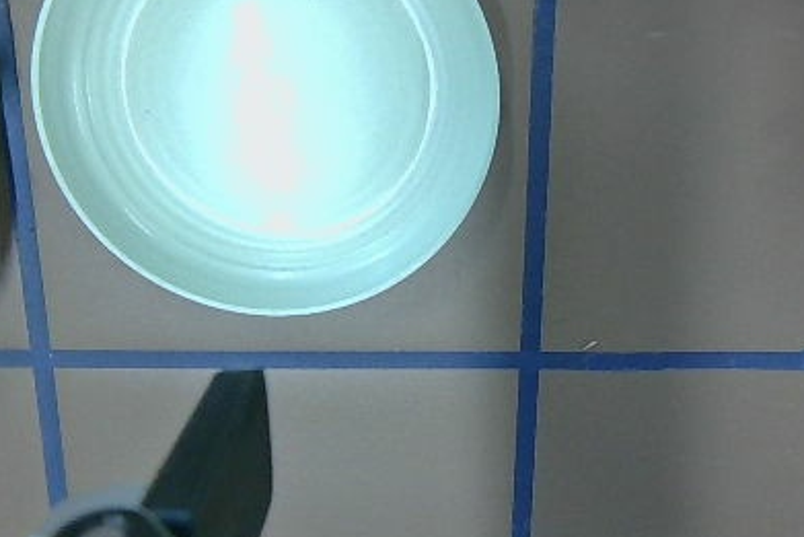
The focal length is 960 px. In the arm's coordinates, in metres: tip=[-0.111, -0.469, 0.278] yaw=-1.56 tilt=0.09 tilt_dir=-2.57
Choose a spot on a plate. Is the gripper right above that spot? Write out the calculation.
Plate: pixel (268, 68)
Going straight down, the gripper lands at: (497, 71)
Offset right in the picture ≈ -0.100 m
Offset up in the picture ≈ 0.001 m
Picture right, in the arm's axes = (cos(yaw), sin(yaw)) = (cos(-1.56), sin(-1.56)) = (0.011, -1.000)
Picture up, in the arm's axes = (-sin(yaw), cos(yaw)) = (1.000, 0.011)
Move = offset right · picture right + offset up · picture up = -0.100 · (0.011, -1.000) + 0.001 · (1.000, 0.011) = (0.000, 0.100) m
Target = tip + move = (-0.111, -0.469) + (0.000, 0.100) = (-0.111, -0.369) m
Length of the move = √(0.000² + 0.100²) = 0.100 m
Lined up (within 0.02 m)? 0.100 ≥ 0.02, so no
